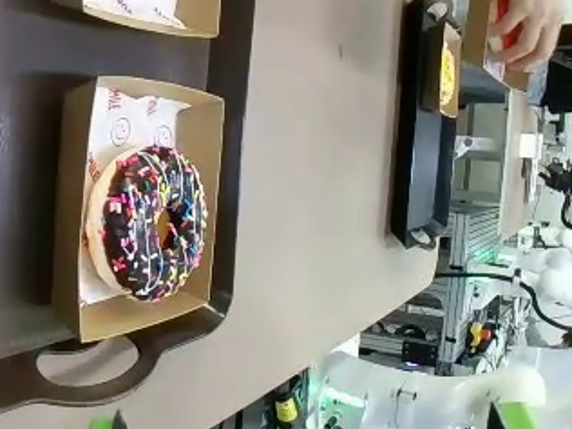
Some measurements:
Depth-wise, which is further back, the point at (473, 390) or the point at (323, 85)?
point at (473, 390)
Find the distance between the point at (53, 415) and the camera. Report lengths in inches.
14.7
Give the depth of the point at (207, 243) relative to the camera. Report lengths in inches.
17.8
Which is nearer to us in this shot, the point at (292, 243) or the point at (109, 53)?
point at (109, 53)
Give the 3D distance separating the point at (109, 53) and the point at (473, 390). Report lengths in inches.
36.9
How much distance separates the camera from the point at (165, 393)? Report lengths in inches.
18.9
